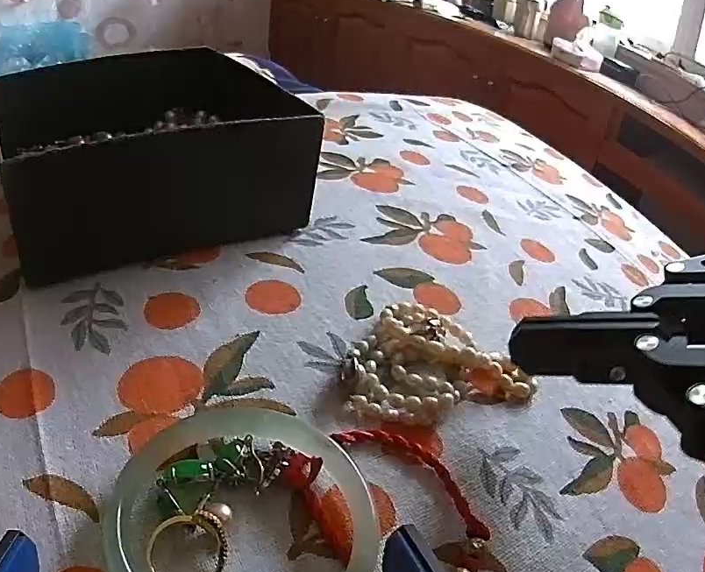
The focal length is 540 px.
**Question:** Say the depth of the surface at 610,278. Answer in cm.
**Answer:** Somewhere near 29.3cm.

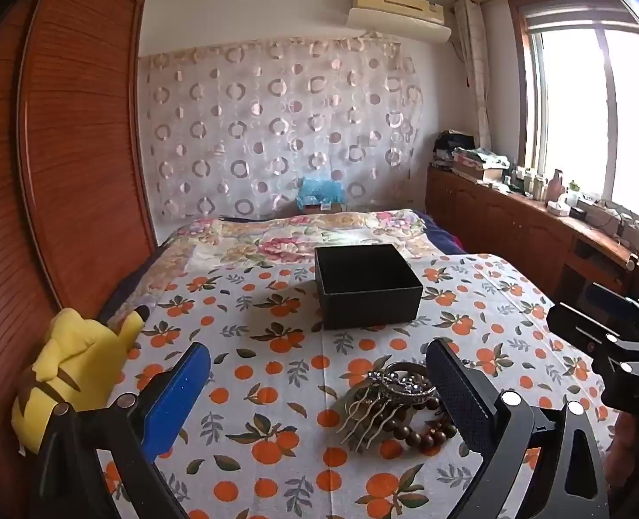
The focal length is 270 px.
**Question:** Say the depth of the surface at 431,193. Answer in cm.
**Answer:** Somewhere near 222.3cm.

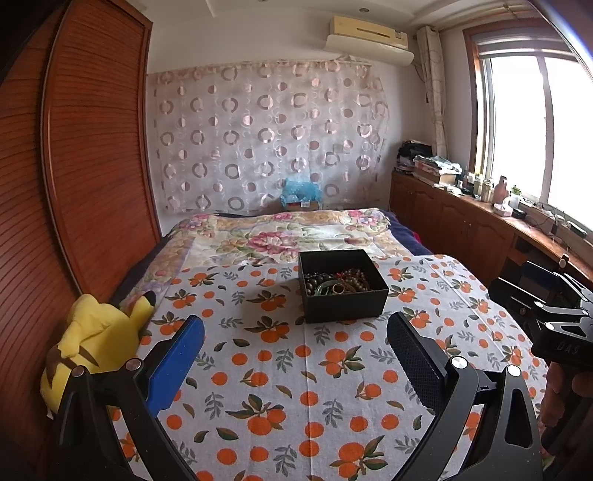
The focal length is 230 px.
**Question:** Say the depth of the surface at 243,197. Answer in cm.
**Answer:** Somewhere near 213.7cm.

